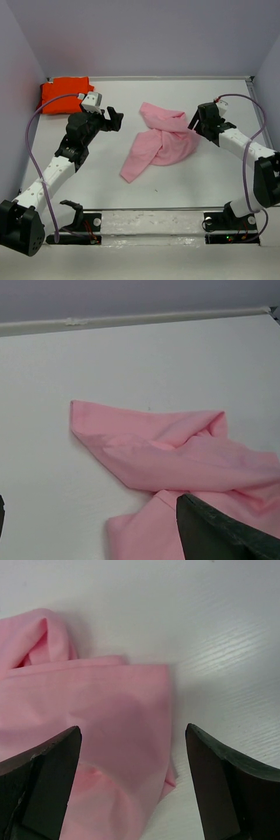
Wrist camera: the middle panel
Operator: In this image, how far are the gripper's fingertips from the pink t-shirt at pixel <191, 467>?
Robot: 11.9 in.
